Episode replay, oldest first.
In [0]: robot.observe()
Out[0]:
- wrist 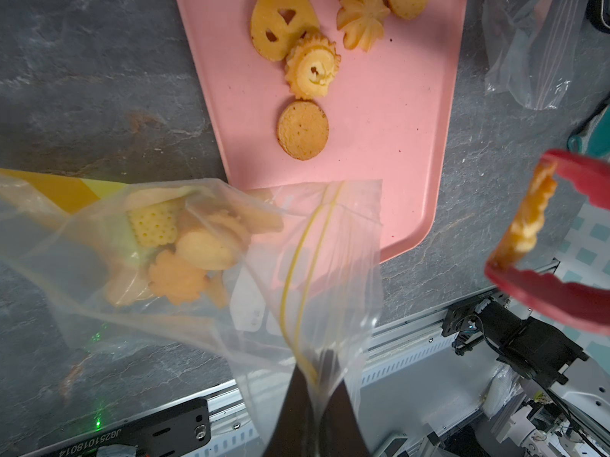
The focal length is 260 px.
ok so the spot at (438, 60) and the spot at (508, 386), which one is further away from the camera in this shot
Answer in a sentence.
That's the spot at (508, 386).

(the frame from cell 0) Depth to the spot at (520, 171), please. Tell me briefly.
Roughly 36.9 cm from the viewpoint.

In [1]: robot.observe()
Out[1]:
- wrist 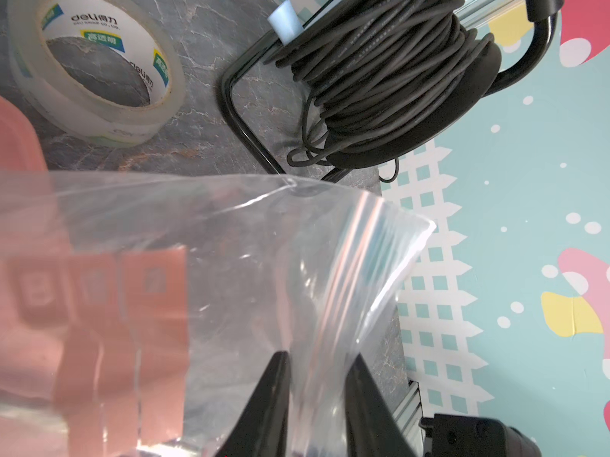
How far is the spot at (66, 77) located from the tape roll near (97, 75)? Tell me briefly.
Around 6.4 cm.

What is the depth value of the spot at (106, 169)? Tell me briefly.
22.1 cm or so.

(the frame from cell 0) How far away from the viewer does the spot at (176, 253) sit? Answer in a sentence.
That's 17.5 cm.

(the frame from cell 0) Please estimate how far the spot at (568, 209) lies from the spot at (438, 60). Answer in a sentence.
My estimate is 52.8 cm.

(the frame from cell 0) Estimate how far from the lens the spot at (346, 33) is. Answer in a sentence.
It's roughly 18.2 cm from the lens.

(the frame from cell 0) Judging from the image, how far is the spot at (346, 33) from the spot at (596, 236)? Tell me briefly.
Approximately 74.4 cm.

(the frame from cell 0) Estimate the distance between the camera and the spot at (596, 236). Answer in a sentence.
Its depth is about 55.2 cm.

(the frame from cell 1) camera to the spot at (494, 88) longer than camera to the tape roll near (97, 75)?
Yes

